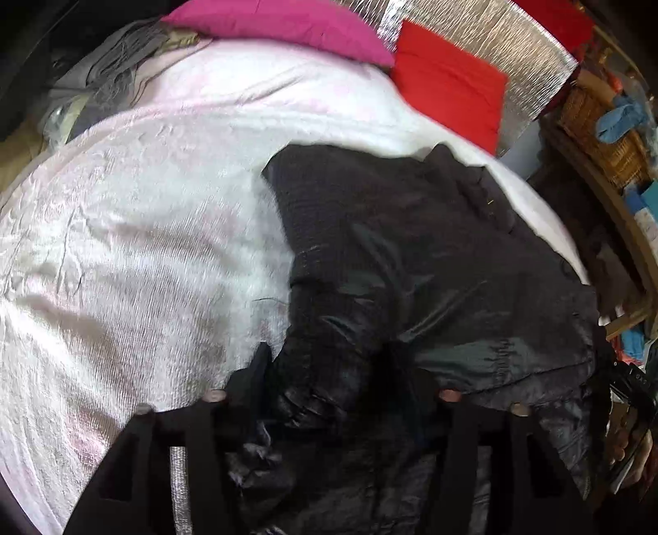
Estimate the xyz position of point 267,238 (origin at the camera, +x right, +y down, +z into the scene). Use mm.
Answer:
(-43, -32, 178)

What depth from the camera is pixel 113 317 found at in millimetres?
113

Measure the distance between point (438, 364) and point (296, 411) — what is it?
97 mm

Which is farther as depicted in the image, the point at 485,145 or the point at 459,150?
the point at 485,145

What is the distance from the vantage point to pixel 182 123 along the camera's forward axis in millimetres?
223

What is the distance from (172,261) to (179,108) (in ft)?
0.863

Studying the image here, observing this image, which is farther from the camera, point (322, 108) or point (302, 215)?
point (322, 108)

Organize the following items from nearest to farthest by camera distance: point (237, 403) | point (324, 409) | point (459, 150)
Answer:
point (237, 403) < point (324, 409) < point (459, 150)

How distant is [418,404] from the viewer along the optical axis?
7.2 cm

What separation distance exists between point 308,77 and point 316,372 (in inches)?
17.32

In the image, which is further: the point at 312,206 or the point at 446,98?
the point at 446,98

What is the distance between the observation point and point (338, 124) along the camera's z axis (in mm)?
311

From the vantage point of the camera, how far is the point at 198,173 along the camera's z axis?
7.63 inches

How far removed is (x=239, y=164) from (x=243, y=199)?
5.1cm

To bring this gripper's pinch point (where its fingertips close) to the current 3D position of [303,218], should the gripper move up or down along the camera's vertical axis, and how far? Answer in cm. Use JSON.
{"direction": "up", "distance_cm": 7.6}

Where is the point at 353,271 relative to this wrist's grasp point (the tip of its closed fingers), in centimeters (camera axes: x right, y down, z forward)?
(1.4, -4.0, 0.5)

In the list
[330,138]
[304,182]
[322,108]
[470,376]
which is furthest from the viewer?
[322,108]

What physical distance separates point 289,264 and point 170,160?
0.168m

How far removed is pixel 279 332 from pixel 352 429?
0.234 ft

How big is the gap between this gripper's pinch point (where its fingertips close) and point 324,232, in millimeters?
67

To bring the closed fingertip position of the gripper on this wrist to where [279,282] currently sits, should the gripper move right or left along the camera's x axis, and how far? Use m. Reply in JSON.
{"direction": "left", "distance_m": 0.031}

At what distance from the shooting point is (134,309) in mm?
122

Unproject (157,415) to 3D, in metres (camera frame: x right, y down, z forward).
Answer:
(-0.055, 0.043, 0.060)

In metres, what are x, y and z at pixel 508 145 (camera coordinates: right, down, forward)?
(0.739, -0.558, 0.718)

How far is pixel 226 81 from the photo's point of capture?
29.5cm

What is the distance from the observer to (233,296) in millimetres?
151

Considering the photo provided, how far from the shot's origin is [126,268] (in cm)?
13.1
